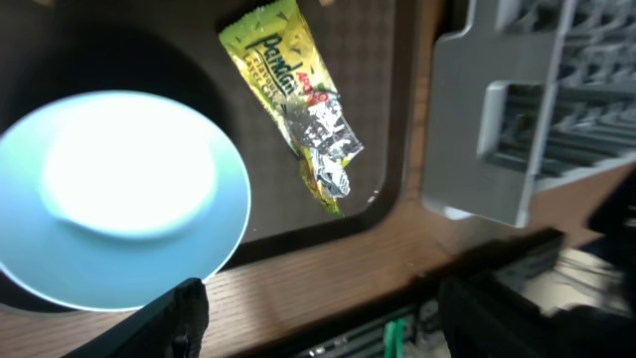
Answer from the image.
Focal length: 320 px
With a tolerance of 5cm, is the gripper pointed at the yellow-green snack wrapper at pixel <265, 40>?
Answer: No.
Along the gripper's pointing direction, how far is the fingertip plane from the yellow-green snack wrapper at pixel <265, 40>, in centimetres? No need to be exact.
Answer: Approx. 15cm.
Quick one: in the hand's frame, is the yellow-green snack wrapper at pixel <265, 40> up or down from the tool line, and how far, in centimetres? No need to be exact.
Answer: Up by 6cm.
